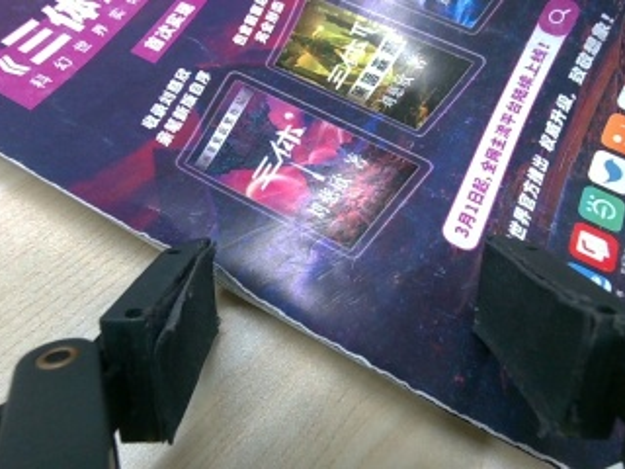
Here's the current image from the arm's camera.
Determine whether the spot at (284,231) is positioned farther from the camera than the spot at (139,339). (yes/no)
=> yes
the depth at the spot at (379,411)?
=> 99 millimeters
Quick sanity check: the magazine located at (338,147) more than 300 millimeters out from the camera? (yes/no)
=> no
